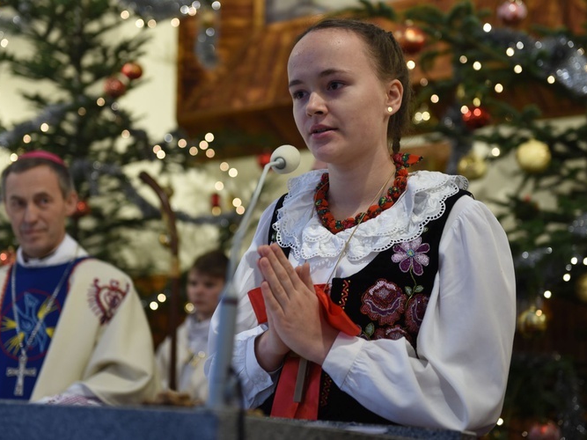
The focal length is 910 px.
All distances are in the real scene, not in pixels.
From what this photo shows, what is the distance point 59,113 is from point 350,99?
14.3 ft

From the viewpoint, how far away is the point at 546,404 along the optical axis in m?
4.57

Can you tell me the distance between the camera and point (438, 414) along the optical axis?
184 cm

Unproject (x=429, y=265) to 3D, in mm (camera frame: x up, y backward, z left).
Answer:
(-99, -1996, -296)

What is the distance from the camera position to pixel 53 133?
6287 millimetres

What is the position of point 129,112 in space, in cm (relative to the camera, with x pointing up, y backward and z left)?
(76, -638, 115)

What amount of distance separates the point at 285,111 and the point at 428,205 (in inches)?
190

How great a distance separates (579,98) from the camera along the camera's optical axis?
4.87 m

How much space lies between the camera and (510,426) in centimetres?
521

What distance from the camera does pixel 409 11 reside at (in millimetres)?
4880

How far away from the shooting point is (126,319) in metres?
3.90

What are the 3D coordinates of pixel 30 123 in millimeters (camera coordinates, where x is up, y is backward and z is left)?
(633, -5966, 1729)

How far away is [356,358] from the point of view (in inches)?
74.9

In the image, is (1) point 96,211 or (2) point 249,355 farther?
(1) point 96,211

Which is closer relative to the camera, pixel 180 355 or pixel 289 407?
pixel 289 407

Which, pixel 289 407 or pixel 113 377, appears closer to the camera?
pixel 289 407

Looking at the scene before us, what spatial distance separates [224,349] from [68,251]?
9.51 feet

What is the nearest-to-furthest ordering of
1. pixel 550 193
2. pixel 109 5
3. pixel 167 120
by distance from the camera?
pixel 550 193, pixel 109 5, pixel 167 120

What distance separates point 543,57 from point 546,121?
1136 mm

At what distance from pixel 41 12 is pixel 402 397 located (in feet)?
17.4

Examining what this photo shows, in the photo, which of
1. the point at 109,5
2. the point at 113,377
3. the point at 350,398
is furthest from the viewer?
the point at 109,5

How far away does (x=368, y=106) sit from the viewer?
210 centimetres

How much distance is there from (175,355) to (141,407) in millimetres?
3753
